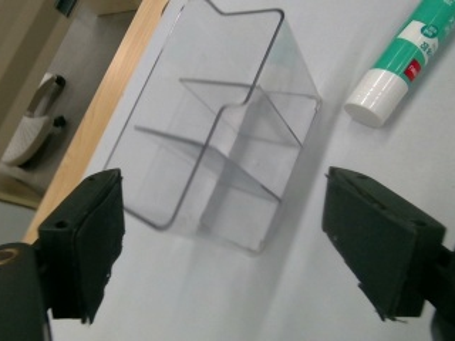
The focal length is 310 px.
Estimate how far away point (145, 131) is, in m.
0.184
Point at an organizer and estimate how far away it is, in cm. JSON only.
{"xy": [209, 145], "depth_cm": 13.8}
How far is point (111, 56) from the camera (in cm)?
169.9
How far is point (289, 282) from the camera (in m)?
0.194
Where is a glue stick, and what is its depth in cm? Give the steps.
Position in the image: (383, 87)
Edge pixels: (391, 44), (423, 68)
Apparent size = √((423 − 391)² + (68 − 44)²) = 40 px
Physical size ≈ 2.3 cm
Depth = focal length × physical size / apparent size = 310 × 2.3 / 40 = 17.8 cm
